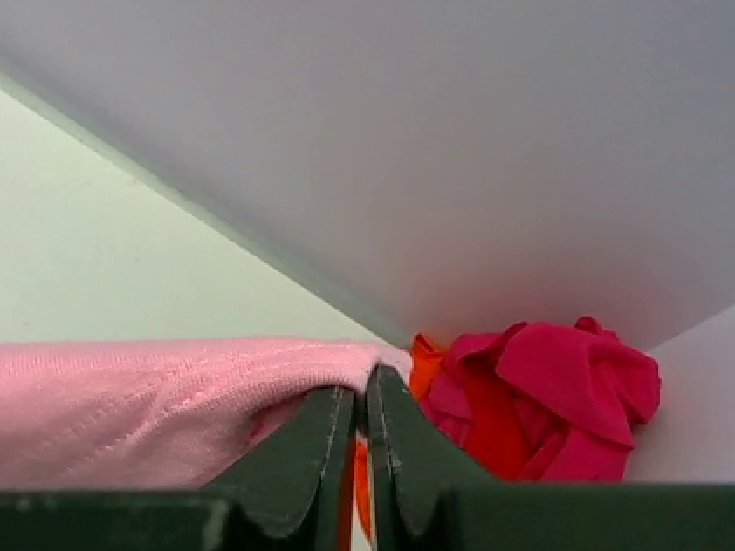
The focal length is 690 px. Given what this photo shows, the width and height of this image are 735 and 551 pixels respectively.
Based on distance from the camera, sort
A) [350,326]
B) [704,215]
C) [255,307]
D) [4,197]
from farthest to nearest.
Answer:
[350,326]
[255,307]
[4,197]
[704,215]

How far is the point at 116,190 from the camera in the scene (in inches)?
29.16

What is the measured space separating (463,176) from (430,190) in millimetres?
40

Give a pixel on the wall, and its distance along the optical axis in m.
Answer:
(507, 75), 0.589 m

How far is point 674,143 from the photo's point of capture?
0.59 m

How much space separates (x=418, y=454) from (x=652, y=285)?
2.179 feet

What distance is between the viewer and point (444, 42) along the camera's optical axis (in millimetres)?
586

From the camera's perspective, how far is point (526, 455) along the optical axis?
2.177 feet

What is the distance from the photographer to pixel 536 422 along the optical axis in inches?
26.06

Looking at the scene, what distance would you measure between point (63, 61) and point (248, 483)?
0.75 metres

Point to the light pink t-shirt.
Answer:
(68, 405)

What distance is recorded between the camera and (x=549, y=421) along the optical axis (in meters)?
0.65

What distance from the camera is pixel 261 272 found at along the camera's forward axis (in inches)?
30.99

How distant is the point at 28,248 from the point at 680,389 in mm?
651

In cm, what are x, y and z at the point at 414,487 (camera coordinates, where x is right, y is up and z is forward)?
(0.5, -2.5, 8.0)

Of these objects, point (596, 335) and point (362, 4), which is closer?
point (362, 4)

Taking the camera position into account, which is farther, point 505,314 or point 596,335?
point 505,314

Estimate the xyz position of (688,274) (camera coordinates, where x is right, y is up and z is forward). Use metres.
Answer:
(0.314, 0.001, 0.673)

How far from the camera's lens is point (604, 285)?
2.337 ft
